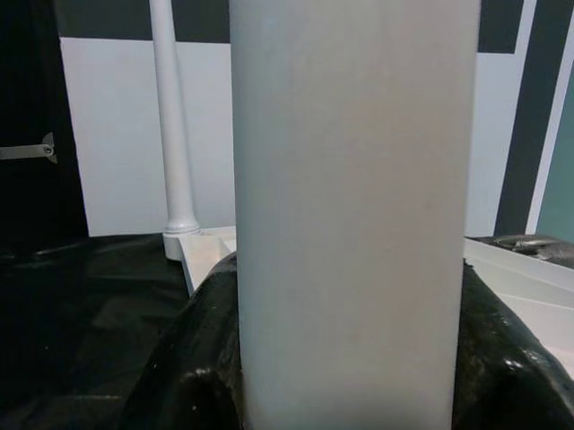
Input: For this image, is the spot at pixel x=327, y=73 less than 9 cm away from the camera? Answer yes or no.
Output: Yes
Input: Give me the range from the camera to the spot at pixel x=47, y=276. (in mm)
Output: The camera is 429 mm from the spot at pixel x=47, y=276.
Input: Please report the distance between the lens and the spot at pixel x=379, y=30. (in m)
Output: That's 0.051 m.
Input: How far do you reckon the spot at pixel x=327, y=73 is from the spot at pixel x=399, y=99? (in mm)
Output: Roughly 11 mm.
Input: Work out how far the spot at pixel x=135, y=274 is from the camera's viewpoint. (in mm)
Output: Somewhere near 447 mm.
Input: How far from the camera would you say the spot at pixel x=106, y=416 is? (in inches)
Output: The spot at pixel x=106, y=416 sits about 9.2 in away.
